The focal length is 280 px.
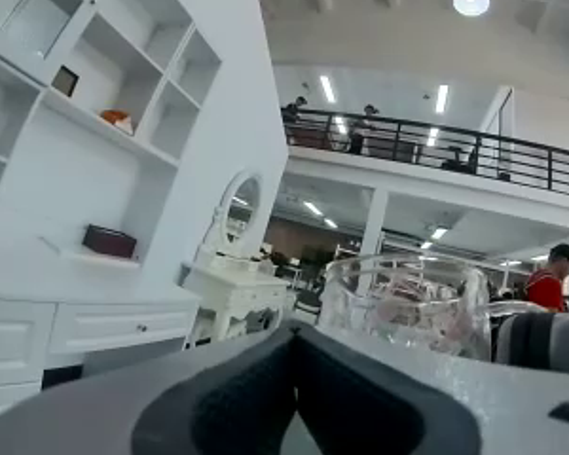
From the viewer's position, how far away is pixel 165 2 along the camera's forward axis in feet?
3.276

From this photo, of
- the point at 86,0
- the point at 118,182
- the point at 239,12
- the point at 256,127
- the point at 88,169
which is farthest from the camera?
the point at 256,127

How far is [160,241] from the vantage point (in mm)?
1388

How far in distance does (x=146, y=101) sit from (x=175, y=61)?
0.233 meters

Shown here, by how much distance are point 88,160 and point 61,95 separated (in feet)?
1.364

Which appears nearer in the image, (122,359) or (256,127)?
(122,359)

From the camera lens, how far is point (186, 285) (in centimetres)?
188.9

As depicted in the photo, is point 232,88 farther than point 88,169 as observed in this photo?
Yes

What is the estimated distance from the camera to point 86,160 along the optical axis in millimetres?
1103

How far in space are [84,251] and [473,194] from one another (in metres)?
3.364

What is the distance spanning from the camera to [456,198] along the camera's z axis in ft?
9.303

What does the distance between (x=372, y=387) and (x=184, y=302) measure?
110.3 cm

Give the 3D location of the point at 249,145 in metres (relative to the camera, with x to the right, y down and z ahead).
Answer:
(-0.289, -0.670, 2.255)

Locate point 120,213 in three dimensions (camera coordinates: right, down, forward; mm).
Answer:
(-835, -57, 1351)

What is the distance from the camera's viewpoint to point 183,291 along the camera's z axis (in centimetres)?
116.2

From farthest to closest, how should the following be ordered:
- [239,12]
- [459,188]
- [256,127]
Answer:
[459,188]
[256,127]
[239,12]

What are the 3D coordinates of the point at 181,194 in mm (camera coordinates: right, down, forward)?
(-538, -165, 1436)

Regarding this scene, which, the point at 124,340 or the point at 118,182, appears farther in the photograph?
the point at 118,182

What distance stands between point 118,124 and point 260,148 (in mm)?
1567

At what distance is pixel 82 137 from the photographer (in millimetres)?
1053

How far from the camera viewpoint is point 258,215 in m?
2.700

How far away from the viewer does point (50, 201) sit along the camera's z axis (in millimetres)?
1001

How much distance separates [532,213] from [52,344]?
3.705 meters
